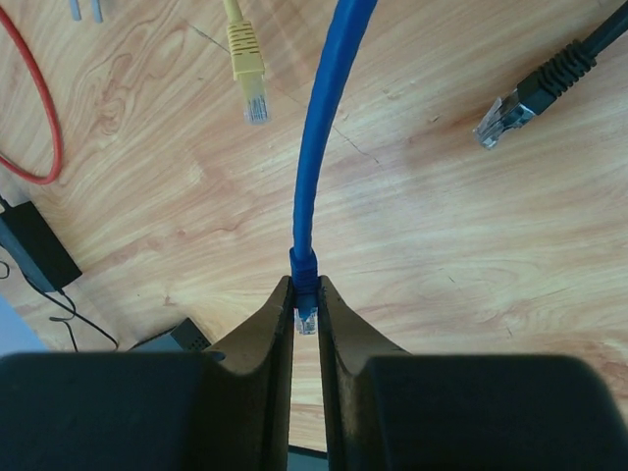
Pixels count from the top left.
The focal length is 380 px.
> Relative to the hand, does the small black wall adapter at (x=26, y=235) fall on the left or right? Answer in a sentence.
The lateral correction needed for the small black wall adapter at (x=26, y=235) is to the left.
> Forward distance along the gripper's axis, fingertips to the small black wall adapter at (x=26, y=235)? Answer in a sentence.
Measured along the approach axis, the fingertips are short of the small black wall adapter at (x=26, y=235) by 0.194 metres.
